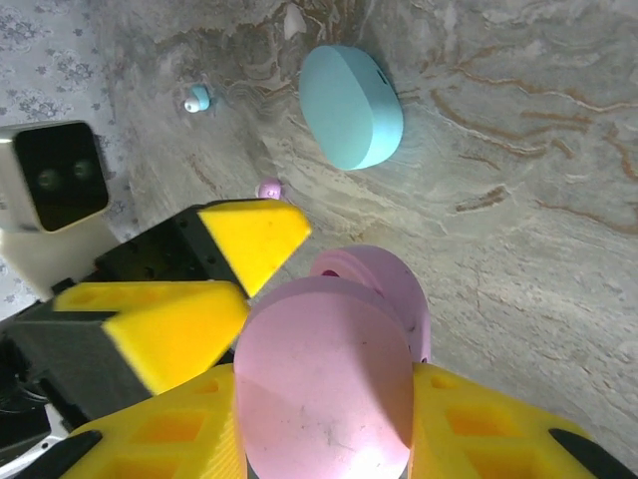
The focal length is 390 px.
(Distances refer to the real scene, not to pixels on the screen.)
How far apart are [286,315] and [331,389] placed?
1.8 cm

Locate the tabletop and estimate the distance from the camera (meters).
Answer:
(518, 230), 0.148 meters

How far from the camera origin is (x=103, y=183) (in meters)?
0.185

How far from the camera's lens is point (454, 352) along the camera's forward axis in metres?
0.188

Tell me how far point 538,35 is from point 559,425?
12.0 centimetres

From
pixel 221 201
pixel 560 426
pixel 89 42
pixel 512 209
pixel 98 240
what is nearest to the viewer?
pixel 560 426

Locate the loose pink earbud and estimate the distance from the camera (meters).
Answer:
(269, 188), 0.269 meters

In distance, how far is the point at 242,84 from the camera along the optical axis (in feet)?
0.925

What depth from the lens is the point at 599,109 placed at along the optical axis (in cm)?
11.8

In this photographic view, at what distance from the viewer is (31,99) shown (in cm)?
61.4

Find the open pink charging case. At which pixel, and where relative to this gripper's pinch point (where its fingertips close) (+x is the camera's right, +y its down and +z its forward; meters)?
[324,379], offset (0.000, -0.006, -0.013)

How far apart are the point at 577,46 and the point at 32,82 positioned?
29.63 inches

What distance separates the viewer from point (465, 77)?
14.9 centimetres

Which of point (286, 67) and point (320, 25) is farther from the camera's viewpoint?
point (286, 67)

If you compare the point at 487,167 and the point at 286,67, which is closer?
the point at 487,167

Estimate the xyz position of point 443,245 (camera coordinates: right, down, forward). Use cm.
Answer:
(5.6, 0.3, 17.8)

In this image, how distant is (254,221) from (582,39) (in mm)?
157

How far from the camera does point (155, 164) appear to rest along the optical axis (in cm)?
50.9

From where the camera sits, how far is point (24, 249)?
0.546ft

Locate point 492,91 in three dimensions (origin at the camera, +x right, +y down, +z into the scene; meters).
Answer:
(0.064, -0.055, 0.142)
